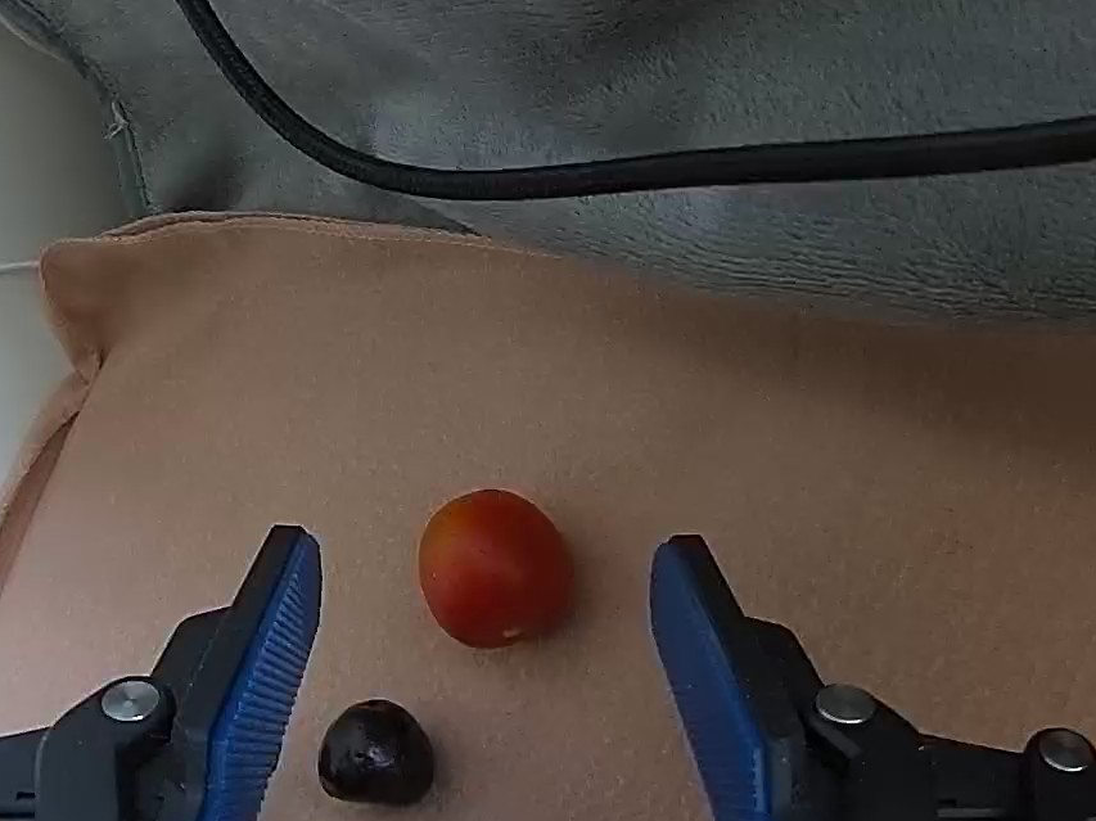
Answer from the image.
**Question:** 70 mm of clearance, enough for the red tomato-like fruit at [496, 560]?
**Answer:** yes

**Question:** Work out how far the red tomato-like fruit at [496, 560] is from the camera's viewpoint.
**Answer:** approximately 15.0 cm

